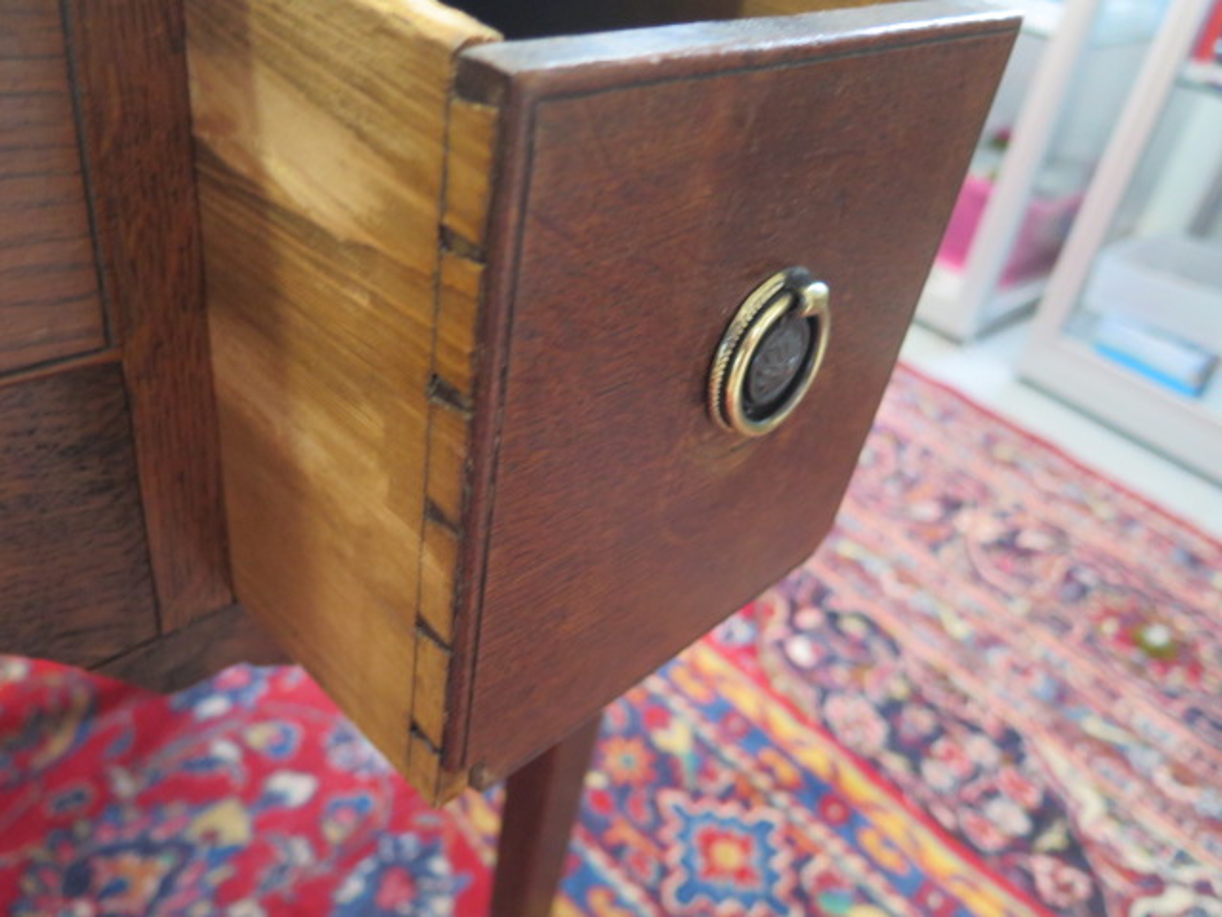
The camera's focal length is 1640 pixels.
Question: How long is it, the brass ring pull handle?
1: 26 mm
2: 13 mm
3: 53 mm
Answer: 3

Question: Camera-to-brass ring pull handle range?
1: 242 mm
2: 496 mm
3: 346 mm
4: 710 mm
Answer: 2

